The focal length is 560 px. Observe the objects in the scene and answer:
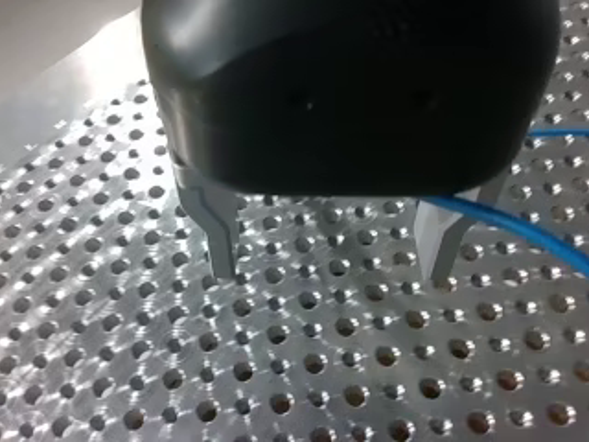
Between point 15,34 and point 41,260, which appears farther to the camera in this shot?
point 15,34

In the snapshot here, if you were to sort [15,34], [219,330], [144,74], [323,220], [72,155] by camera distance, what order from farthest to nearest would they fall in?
[15,34] → [144,74] → [72,155] → [323,220] → [219,330]

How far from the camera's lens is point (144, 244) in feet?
0.863

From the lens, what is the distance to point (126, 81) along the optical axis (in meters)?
0.335

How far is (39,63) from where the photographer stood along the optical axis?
0.359 metres

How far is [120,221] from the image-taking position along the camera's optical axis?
0.893 ft

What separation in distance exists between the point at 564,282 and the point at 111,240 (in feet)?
0.659

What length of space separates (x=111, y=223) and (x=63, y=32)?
175 mm

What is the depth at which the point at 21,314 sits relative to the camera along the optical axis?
0.247 meters

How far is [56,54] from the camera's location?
0.363 m

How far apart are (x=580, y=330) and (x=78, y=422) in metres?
0.197

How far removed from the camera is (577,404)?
20.0cm

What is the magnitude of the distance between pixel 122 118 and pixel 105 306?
0.120 meters

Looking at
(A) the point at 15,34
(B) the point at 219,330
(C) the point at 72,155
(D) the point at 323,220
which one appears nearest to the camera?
(B) the point at 219,330

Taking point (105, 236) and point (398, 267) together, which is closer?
point (398, 267)

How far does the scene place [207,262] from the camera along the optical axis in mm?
252

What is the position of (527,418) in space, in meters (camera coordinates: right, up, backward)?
(0.083, -0.071, -0.199)

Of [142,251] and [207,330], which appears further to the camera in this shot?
[142,251]

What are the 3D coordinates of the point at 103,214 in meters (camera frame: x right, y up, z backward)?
(-0.094, 0.003, -0.276)

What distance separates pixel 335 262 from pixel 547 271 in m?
0.088

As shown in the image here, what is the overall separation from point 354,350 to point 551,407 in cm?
7.3

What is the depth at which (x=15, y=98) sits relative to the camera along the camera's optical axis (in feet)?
1.106

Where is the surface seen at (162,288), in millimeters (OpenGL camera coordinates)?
(-58, -30, -247)
